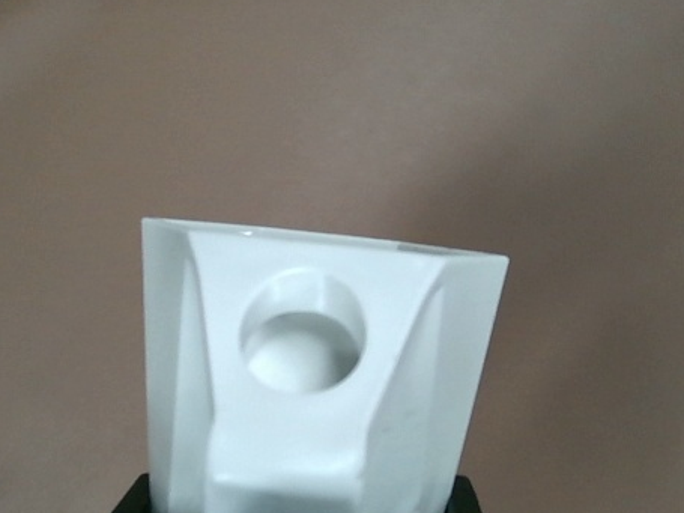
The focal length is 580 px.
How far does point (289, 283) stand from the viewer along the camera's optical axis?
127mm

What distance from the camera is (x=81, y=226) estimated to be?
1.735 ft

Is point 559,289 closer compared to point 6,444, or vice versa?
point 6,444

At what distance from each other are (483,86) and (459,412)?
0.507 m

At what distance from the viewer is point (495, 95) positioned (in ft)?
1.956

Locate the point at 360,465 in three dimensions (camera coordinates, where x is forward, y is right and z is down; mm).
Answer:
(119, 4, 44)

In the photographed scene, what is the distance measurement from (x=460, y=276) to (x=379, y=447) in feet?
0.141

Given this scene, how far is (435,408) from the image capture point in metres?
0.137

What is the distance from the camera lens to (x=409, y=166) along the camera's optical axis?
57.4 cm

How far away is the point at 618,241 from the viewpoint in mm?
586

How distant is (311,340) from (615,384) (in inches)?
20.55

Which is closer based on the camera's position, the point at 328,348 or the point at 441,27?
the point at 328,348

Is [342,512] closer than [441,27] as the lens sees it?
Yes

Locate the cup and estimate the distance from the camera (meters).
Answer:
[320,444], 0.118 meters

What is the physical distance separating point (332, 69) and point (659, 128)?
34.2 centimetres

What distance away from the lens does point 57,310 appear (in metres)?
0.514

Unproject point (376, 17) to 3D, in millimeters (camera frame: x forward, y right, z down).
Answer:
(595, 34, -236)

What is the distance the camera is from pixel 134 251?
530 millimetres
